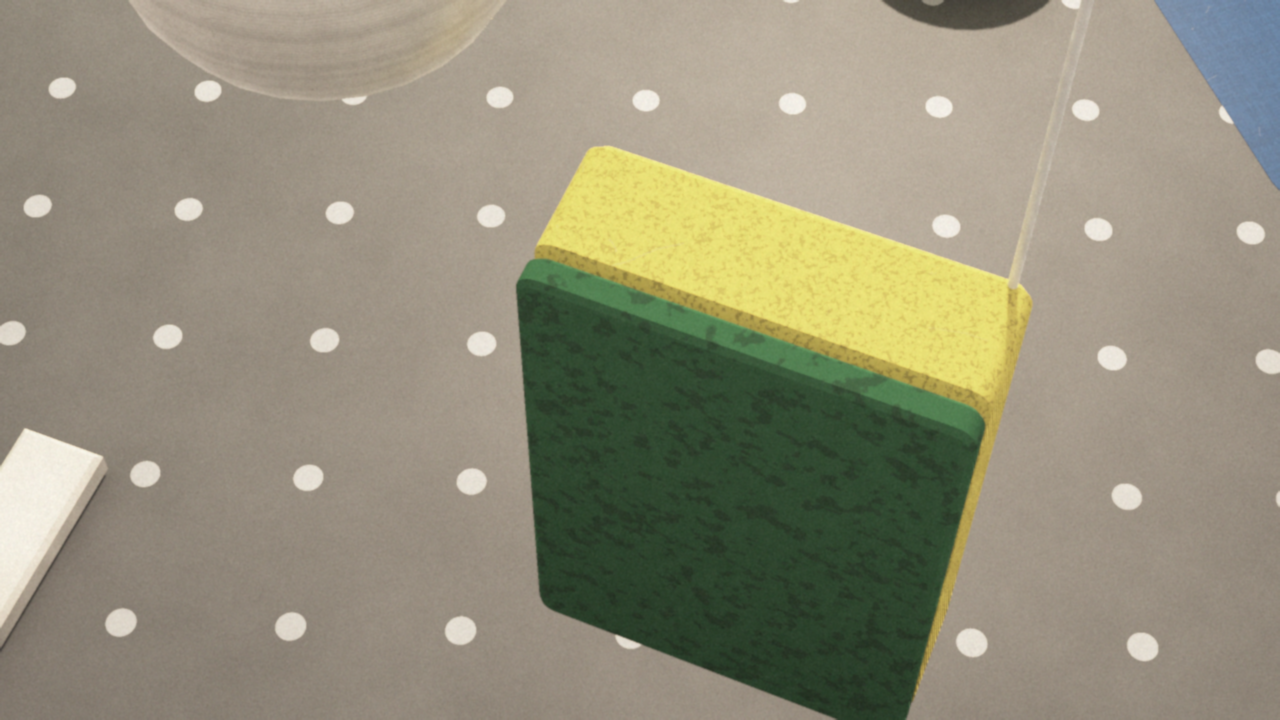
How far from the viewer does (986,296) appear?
33.5cm

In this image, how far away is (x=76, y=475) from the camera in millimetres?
736

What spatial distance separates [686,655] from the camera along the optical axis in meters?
0.424

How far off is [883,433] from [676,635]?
0.102 meters

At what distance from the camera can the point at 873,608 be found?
1.239 feet

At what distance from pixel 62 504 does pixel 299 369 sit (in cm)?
9.4

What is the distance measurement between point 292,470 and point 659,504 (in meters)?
0.392

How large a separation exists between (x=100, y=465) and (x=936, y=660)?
0.935ft

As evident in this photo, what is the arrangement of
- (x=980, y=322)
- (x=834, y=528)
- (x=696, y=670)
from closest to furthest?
(x=980, y=322) < (x=834, y=528) < (x=696, y=670)

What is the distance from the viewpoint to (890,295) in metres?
0.335

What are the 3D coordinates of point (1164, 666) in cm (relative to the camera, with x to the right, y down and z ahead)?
(16.9, 9.9, 71.4)

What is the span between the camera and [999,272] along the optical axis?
79.6 cm

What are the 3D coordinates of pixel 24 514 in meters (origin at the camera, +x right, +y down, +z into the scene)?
(-0.203, 0.051, 0.728)

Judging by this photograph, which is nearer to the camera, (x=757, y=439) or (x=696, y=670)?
(x=757, y=439)

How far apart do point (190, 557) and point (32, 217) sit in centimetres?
15.6

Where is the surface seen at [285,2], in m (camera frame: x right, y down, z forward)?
(-0.047, -0.047, 0.293)

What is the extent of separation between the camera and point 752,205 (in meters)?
0.344

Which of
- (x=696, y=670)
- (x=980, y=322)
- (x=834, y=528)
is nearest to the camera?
(x=980, y=322)

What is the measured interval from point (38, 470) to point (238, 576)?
0.251 feet

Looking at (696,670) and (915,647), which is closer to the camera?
(915,647)

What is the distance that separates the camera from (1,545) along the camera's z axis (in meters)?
0.722

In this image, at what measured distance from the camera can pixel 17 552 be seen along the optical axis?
0.720 meters
